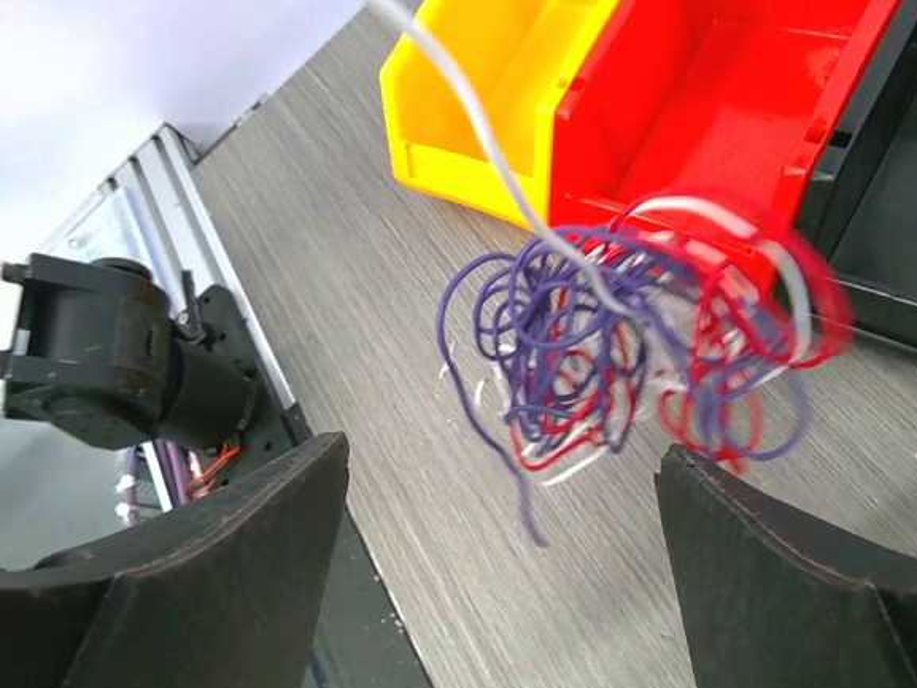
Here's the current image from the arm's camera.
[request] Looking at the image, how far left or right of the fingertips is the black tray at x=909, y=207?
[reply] right: 0.191 m
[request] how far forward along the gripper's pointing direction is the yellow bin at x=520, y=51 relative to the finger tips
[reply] 0.352 m
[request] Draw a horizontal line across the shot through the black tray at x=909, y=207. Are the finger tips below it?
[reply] yes
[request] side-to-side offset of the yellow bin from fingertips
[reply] right: 0.008 m
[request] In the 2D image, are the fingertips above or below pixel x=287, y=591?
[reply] above
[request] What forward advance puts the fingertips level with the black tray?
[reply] 0.170 m
